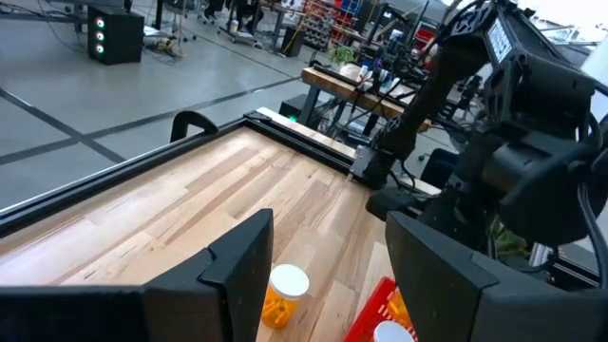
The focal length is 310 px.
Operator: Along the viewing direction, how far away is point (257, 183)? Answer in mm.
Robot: 611 millimeters
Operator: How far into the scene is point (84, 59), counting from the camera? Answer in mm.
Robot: 3076 millimeters
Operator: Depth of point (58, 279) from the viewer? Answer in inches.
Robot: 12.9 inches
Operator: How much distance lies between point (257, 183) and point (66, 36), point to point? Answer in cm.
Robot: 414.5 centimeters
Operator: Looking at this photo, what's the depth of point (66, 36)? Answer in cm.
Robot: 342.6 centimeters
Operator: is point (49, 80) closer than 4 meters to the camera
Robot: Yes
